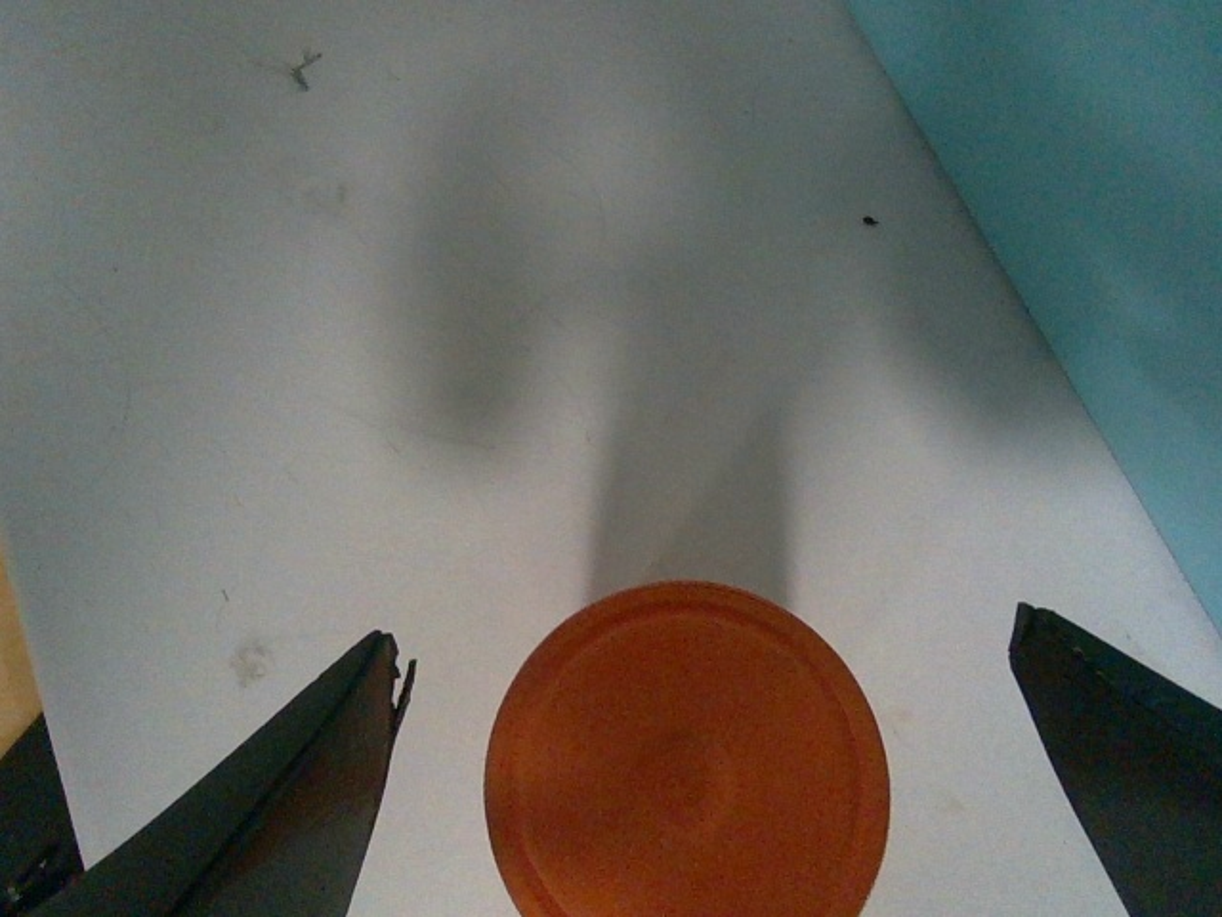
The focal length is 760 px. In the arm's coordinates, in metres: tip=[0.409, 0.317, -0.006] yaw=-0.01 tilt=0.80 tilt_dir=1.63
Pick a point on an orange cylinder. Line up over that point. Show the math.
Orange cylinder: at (690, 757)
Going straight down, the gripper lands at: (671, 638)
Offset right in the picture ≈ 0.002 m
Offset up in the picture ≈ -0.014 m
Picture right, in the arm's axes = (cos(yaw), sin(yaw)) = (cos(-0.01), sin(-0.01)) = (1.000, -0.010)
Picture up, in the arm's axes = (-sin(yaw), cos(yaw)) = (0.010, 1.000)
Move = offset right * picture right + offset up * picture up = 0.002 * (1.000, -0.010) + (-0.014) * (0.010, 1.000) = (0.002, -0.014) m
Goal = tip + move = (0.409, 0.317) + (0.002, -0.014) = (0.411, 0.303) m
Distance to move = sqrt(0.002^2 + (-0.014)^2) = 0.014 m
Lined up before moving (within 0.02 m)? 0.014 < 0.02, so yes
